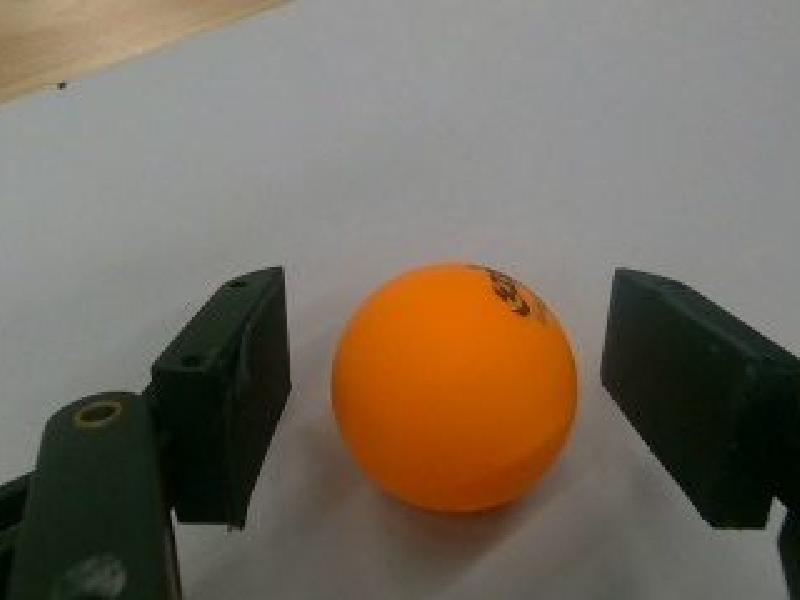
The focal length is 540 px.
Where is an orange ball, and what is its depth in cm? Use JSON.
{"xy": [456, 383], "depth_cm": 7.9}
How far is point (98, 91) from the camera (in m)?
0.162
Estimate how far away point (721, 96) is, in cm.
17.0
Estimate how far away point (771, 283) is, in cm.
13.2
